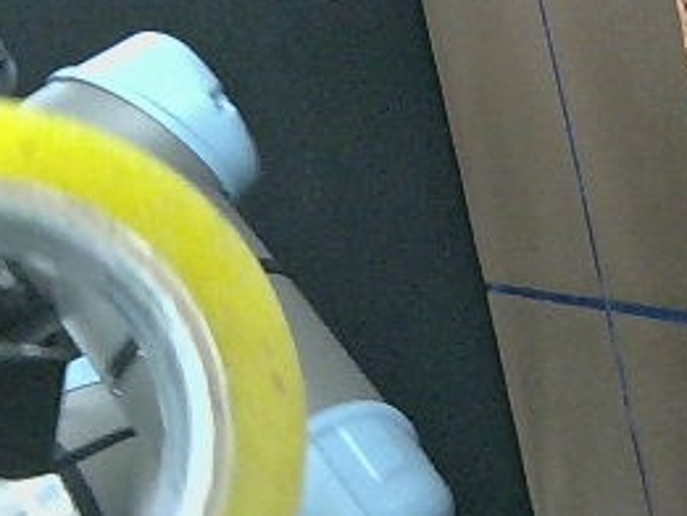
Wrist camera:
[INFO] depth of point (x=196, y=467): 0.239 m
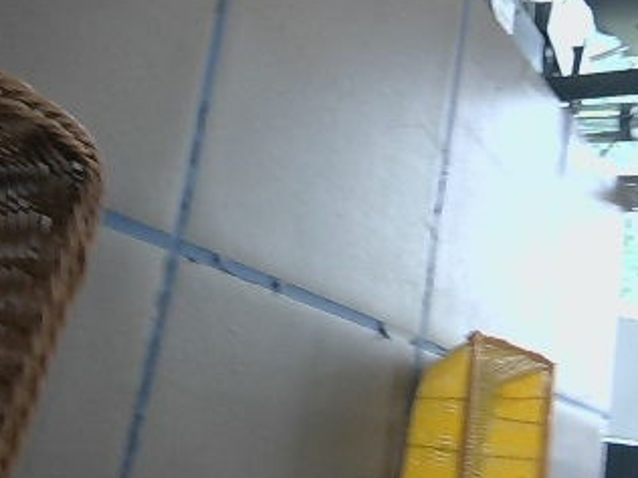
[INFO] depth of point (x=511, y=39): 1.159 m
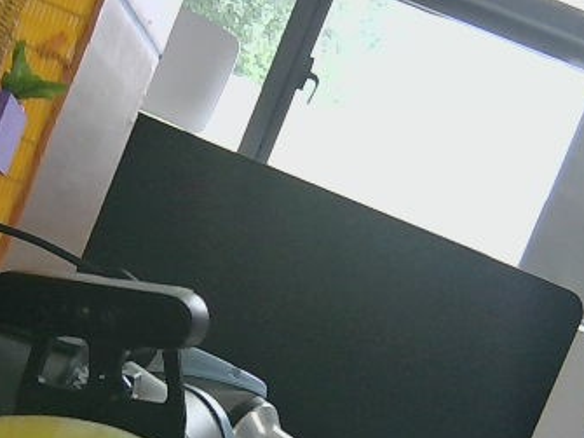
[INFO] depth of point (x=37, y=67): 0.830 m
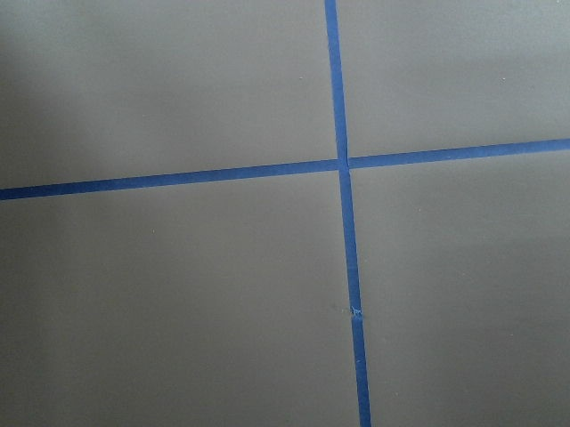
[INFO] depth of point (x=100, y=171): 0.373 m
